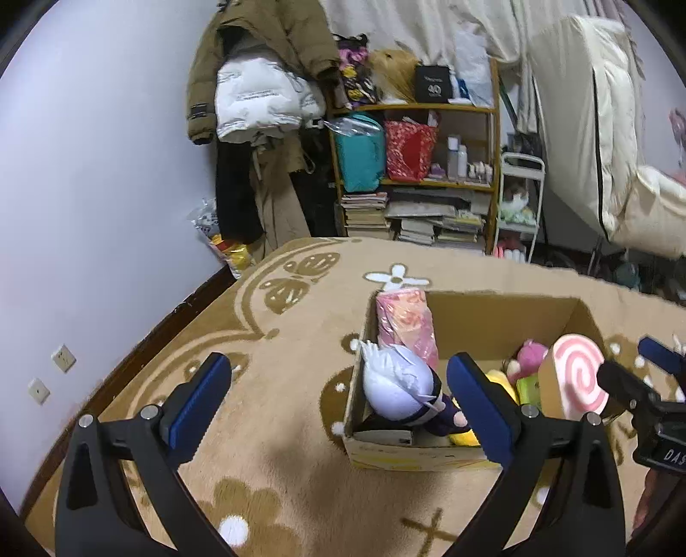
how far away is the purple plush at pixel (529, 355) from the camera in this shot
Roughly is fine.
The purple plush at pixel (529, 355) lies at roughly 23 cm from the camera.
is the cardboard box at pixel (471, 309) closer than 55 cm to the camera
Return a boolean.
True
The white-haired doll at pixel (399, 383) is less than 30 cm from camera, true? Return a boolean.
True
